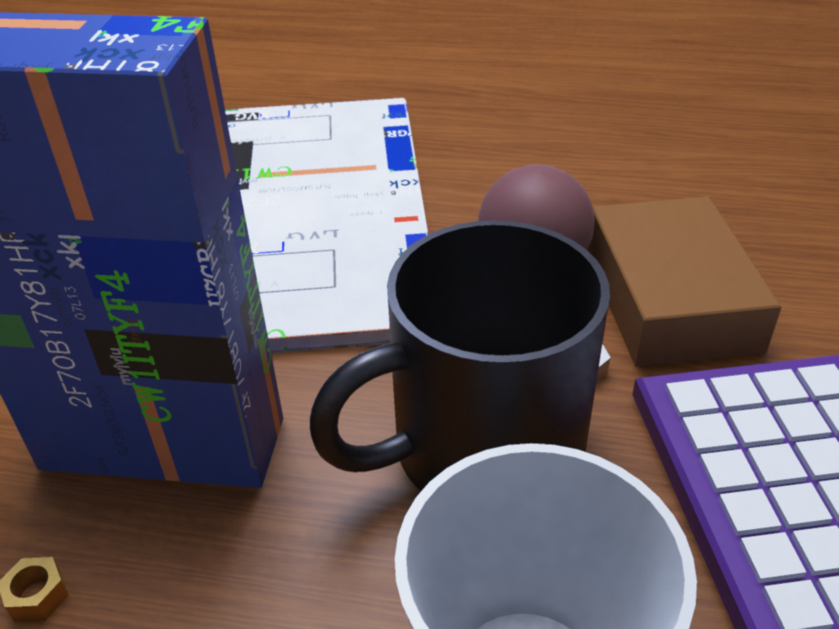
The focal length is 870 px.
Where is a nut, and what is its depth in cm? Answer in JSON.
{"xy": [24, 579], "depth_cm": 31.4}
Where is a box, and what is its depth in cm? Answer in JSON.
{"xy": [681, 282], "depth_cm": 39.1}
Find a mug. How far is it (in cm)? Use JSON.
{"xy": [482, 313], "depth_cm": 36.5}
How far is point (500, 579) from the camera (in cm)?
28.9
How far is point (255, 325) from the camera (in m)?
0.325
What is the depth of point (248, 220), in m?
0.471
